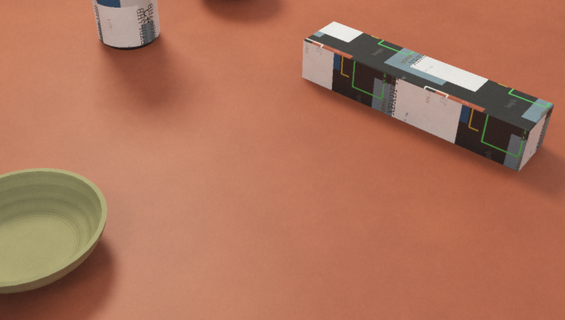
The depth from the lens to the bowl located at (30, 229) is forty-two centimetres.
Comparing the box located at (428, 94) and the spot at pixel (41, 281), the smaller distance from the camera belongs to the spot at pixel (41, 281).
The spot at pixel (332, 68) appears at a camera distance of fifty-three centimetres.
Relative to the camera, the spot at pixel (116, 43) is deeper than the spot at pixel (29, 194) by fifteen centimetres.
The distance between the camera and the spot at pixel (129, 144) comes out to forty-nine centimetres.
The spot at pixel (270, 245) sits forty-one centimetres from the camera.
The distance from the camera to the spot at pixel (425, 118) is forty-nine centimetres.
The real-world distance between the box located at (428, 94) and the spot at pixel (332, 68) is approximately eight centimetres.
